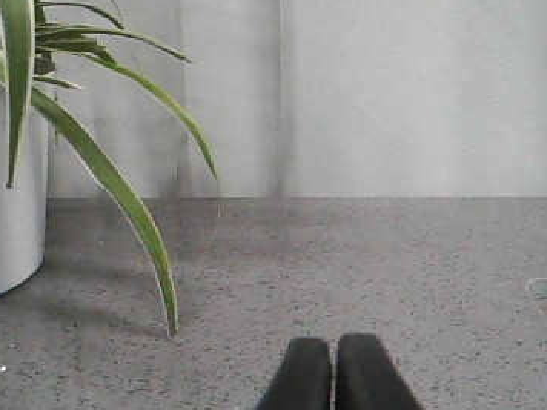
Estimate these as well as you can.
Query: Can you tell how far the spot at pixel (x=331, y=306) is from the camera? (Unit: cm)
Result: Roughly 46.5 centimeters.
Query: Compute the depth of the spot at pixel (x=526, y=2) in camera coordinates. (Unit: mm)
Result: Somewhere near 615 millimeters.
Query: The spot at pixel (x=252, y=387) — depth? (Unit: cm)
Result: Maybe 38.0 centimeters.
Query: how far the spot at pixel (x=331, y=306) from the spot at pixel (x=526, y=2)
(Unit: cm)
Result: roughly 32.5 centimeters
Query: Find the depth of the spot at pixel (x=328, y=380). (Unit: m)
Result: Maybe 0.100 meters.
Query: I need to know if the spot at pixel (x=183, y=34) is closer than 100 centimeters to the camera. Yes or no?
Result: yes
